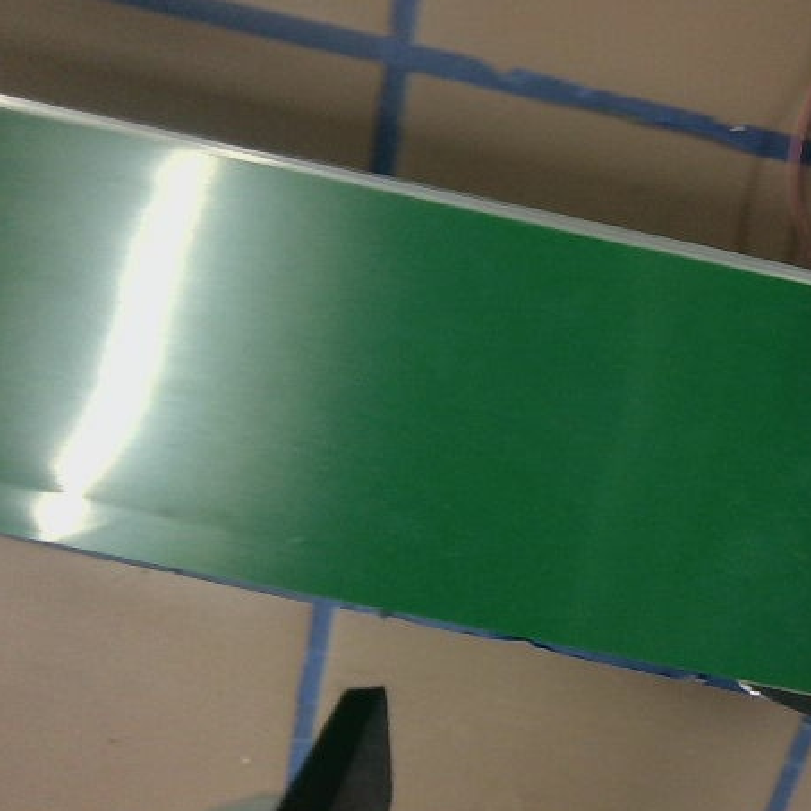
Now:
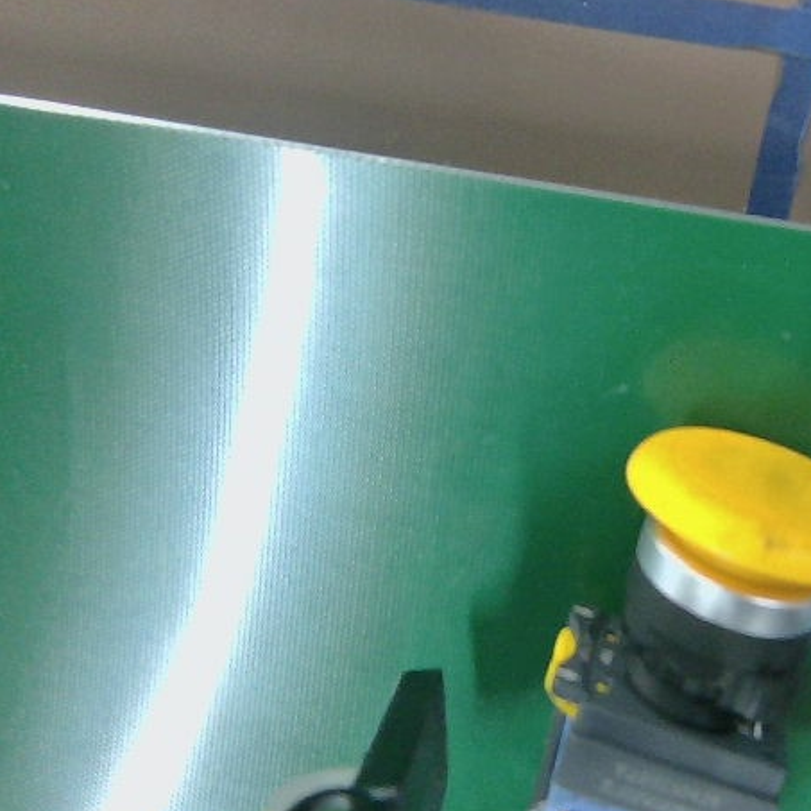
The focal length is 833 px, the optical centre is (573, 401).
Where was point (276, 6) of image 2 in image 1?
[62, 11]
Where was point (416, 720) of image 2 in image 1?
on the gripper
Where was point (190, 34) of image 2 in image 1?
[5, 26]
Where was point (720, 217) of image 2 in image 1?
[280, 169]
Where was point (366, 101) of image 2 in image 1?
[125, 76]
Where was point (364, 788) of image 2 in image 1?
on the gripper
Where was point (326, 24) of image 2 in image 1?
[96, 25]
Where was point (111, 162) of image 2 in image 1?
out of view
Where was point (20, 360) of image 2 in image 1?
out of view
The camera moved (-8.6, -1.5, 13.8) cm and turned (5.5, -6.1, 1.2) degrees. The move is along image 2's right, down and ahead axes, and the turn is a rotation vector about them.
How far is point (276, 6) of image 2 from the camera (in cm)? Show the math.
In image 1: (62, 11)
Lens distortion: small
With the camera's turn undone = (62, 11) rotated by (-5.5, 6.1, -1.2) degrees = (187, 132)
Parallax in y = 132 - 6 = 126 px
Pixels from centre = 132 - 401 = -269 px
Depth = (focal length * move down - pixels from centre * move ahead) / parallax = (833 * (-1.5) - (-269) * 13.8) / 126 = (-1249.5 - (-3712.2)) / 126 = 2462.7 / 126 = 19.5 cm
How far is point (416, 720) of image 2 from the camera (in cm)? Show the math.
In image 1: it moves with the camera, so can't triangulate
Depth ≈ 13.1 cm
